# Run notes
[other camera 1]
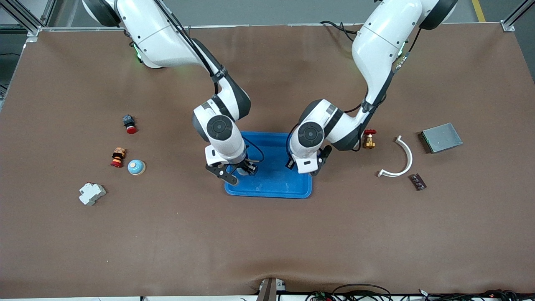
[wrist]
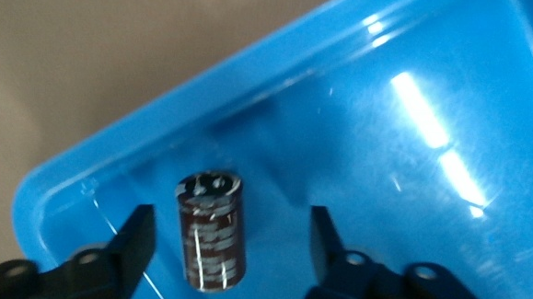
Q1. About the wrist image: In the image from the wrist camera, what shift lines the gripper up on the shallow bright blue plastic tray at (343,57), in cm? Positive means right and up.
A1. (+4.7, +8.0)

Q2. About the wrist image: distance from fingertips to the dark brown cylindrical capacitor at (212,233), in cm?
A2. 3.2

